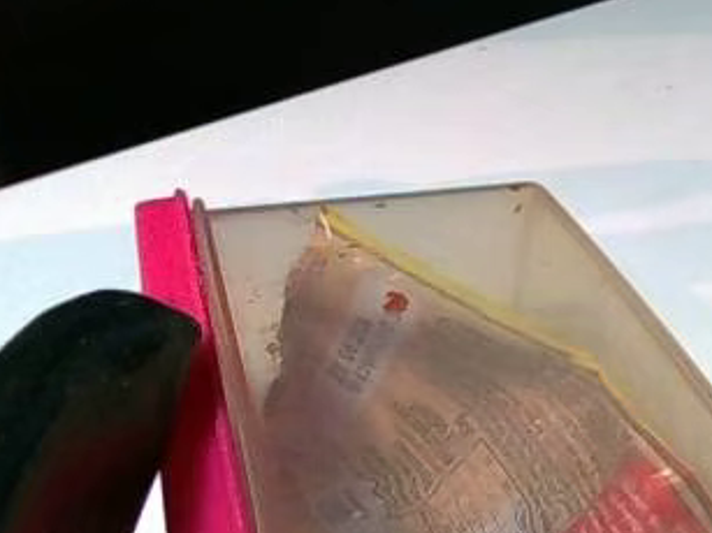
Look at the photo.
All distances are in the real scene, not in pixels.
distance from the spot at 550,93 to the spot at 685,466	20.6 cm
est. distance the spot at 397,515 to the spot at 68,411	4.9 cm
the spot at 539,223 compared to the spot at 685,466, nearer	the spot at 685,466
